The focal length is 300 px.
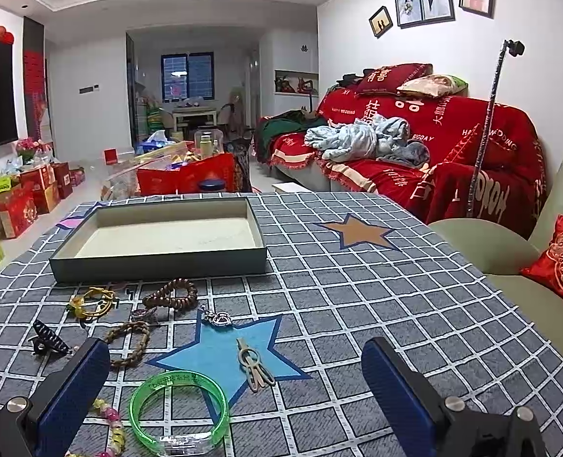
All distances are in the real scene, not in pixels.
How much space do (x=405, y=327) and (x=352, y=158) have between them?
4.871 ft

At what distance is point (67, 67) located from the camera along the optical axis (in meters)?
3.386

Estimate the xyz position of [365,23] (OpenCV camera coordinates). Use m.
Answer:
(0.956, -2.120, 2.481)

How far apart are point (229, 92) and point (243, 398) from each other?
636.7 centimetres

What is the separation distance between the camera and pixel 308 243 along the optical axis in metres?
0.457

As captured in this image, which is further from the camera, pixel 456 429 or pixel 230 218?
pixel 230 218

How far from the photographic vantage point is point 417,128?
5.888 feet

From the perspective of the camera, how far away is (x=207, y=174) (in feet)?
3.331

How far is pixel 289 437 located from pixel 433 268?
33.7cm

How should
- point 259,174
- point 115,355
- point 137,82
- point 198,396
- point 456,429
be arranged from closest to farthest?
point 456,429
point 198,396
point 115,355
point 259,174
point 137,82

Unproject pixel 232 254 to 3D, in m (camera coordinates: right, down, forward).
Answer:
(-0.058, 0.031, 0.351)

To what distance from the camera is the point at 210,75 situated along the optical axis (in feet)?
17.978

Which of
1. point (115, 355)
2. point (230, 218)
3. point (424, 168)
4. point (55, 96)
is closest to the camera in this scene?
point (115, 355)

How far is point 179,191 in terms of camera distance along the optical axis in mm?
910

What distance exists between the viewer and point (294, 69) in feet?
14.974

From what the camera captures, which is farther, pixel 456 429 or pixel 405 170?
pixel 405 170

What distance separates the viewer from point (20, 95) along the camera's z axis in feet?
6.889

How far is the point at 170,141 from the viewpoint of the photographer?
127.7cm

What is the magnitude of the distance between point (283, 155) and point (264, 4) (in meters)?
3.035

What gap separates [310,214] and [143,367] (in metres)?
0.425

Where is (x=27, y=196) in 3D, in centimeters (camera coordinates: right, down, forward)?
(-205.5, -32.5, 179.9)

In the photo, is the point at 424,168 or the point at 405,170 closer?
the point at 405,170

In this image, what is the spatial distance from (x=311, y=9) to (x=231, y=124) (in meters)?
3.061
